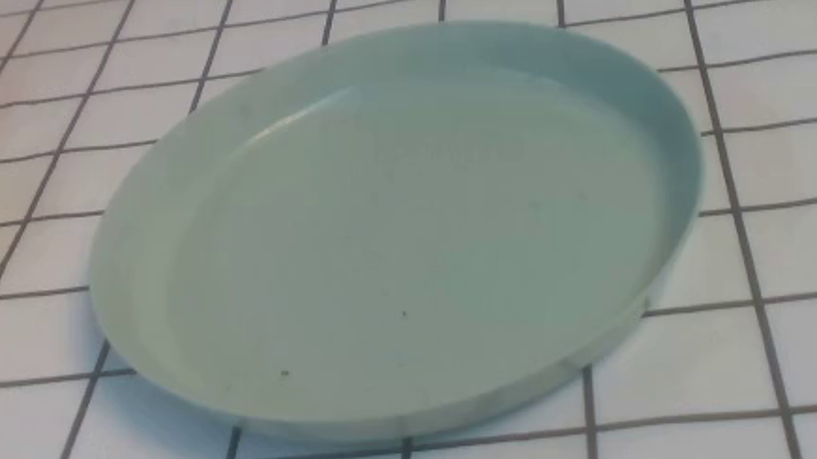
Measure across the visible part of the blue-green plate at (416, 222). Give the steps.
Real size ≈ 19.5 cm
Edges: (92, 295), (700, 173)
Size in the image = √((700 - 92)² + (295 - 173)²) = 620 px
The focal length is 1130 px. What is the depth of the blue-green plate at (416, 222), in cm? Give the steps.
Distance from the camera = focal length · real size / size in the image = 1130 · 19.5 / 620 = 35.5 cm
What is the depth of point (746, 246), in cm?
35.9
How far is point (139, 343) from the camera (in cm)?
34.6
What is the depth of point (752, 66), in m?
0.436
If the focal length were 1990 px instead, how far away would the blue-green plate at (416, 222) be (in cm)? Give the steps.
Distance from the camera = focal length · real size / size in the image = 1990 · 19.5 / 620 = 62.6 cm
